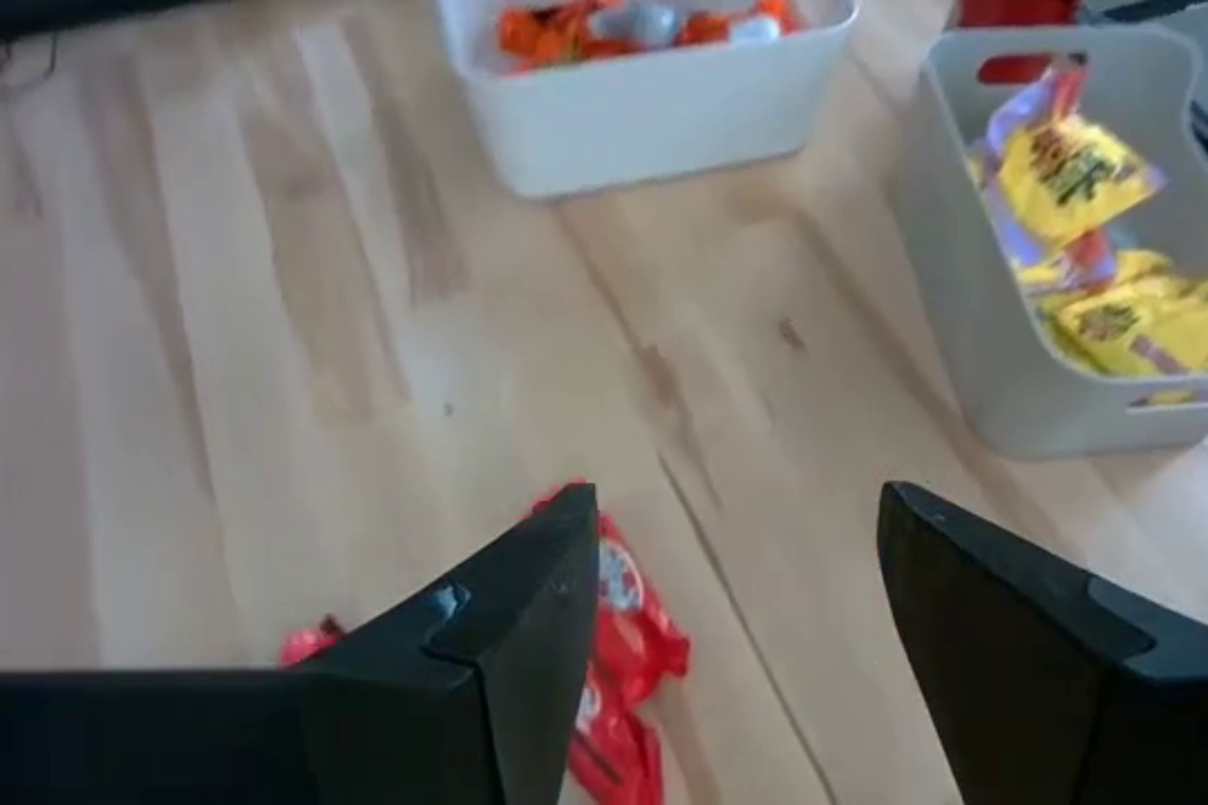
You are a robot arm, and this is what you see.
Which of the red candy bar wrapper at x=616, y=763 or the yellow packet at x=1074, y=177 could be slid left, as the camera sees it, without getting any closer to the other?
the red candy bar wrapper
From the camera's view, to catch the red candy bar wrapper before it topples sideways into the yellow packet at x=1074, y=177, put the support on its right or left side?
right
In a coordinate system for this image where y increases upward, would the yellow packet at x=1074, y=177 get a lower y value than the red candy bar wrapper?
no
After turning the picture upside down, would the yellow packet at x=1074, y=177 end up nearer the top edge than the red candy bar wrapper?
no
